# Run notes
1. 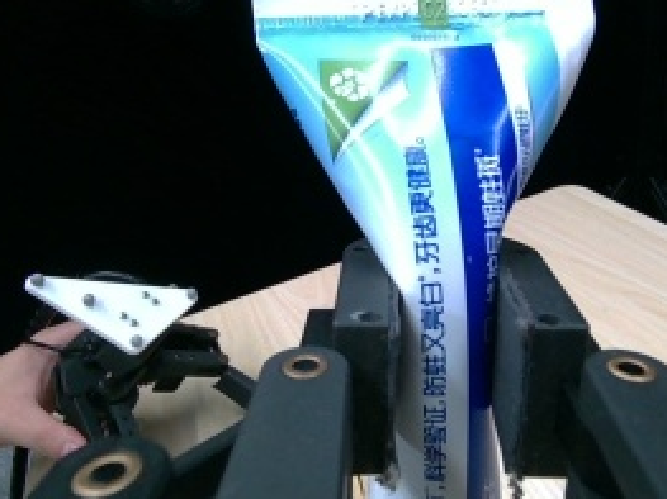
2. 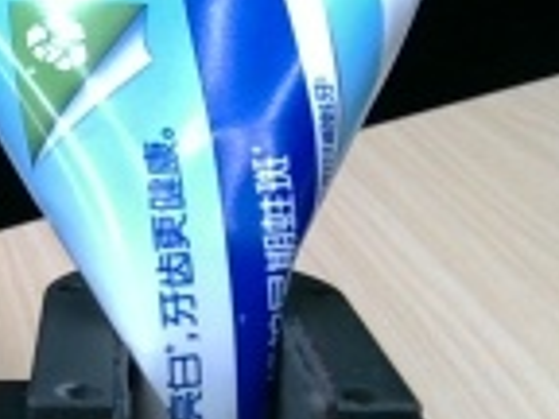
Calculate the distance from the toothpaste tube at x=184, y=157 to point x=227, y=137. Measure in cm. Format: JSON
{"result_cm": 0.5}
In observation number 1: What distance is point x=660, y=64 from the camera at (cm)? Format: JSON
{"result_cm": 121.7}
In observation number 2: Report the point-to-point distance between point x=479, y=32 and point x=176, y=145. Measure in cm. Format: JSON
{"result_cm": 113.2}
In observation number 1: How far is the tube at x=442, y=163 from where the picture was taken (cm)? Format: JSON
{"result_cm": 8.2}
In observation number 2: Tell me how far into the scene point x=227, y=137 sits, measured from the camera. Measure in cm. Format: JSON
{"result_cm": 8.6}
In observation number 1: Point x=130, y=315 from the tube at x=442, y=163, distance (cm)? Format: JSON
{"result_cm": 28.9}
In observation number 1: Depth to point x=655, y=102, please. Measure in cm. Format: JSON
{"result_cm": 126.0}
